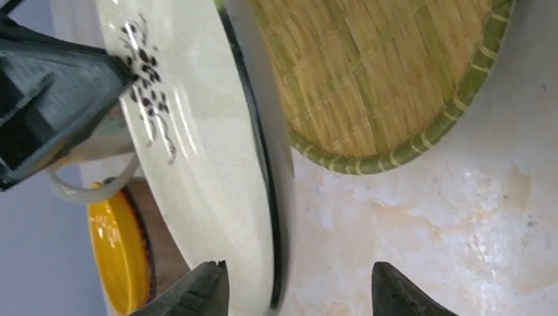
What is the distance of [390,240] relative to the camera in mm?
283

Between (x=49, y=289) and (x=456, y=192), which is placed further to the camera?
(x=49, y=289)

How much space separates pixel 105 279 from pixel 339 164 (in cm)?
33.2

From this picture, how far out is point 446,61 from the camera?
0.687 ft

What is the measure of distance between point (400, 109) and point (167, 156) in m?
0.11

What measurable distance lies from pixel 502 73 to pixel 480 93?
0.046 feet

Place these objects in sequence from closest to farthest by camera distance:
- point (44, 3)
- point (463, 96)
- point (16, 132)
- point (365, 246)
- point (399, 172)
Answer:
1. point (463, 96)
2. point (16, 132)
3. point (399, 172)
4. point (365, 246)
5. point (44, 3)

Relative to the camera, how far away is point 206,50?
0.583 ft

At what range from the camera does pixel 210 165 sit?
0.656 ft

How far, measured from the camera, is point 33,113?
0.799ft

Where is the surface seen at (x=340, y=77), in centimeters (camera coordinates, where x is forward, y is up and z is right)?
(26.7, 4.3, 3.3)

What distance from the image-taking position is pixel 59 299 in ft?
2.59

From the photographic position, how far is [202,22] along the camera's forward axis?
17.1cm

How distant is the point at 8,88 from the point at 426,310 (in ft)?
0.73

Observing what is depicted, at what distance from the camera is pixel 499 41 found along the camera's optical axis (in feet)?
0.60

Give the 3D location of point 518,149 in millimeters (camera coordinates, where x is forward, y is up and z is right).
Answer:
(215, 4, 108)

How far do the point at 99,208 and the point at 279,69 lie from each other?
0.829 feet

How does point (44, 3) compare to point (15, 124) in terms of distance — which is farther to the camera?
point (44, 3)

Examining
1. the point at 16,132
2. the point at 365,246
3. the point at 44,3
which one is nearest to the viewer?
the point at 16,132

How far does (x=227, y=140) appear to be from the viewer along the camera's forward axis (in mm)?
182

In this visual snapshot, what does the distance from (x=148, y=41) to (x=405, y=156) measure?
0.394 feet

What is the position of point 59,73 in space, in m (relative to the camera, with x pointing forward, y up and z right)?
(0.229, 0.037, -0.097)

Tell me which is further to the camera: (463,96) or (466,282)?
(466,282)
